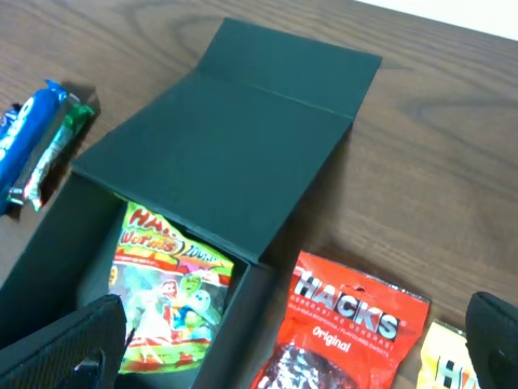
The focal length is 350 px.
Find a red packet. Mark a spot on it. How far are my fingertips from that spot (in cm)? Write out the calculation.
Where the fingertips would meet: at (289, 321), depth ≈ 9.5 cm
Red packet: at (354, 319), depth ≈ 28.0 cm
Forward = object depth - fingertip depth = 28.0 - 9.5 = 18.5 cm
Right of the fingertips ≈ 5.2 cm
Down from the fingertips ≈ 6.6 cm
Total distance = √(forward² + right² + down²) = √(18.5² + 5.2² + 6.6²) = 20.3 cm
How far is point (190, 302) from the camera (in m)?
0.30
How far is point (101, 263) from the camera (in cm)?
36.7
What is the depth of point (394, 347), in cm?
27.0
